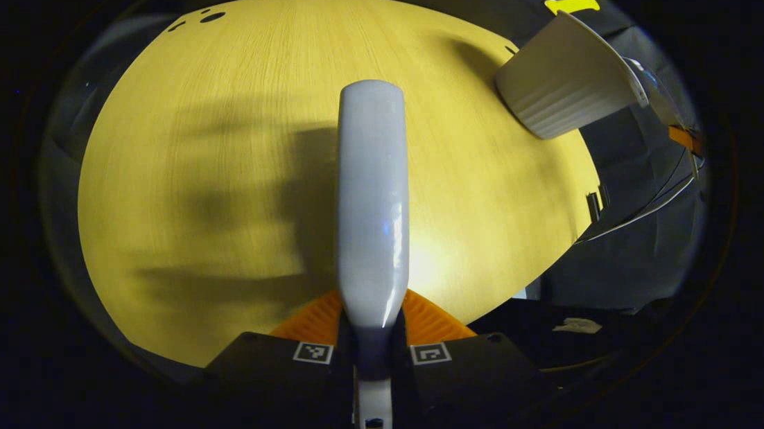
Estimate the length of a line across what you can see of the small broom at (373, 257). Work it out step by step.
Physical size ≈ 3.3 cm
Edges: (337, 257), (409, 257)
Apparent size = 409 − 337 = 72 px
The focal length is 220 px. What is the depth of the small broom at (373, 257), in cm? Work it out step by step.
Distance from the camera = focal length × physical size ÷ apparent size = 220 × 3.3 ÷ 72 = 10.1 cm
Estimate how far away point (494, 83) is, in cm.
32.0
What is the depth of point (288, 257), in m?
0.160
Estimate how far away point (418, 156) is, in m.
0.223
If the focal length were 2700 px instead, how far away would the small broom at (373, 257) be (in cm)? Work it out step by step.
Distance from the camera = focal length × physical size ÷ apparent size = 2700 × 3.3 ÷ 72 = 123.8 cm
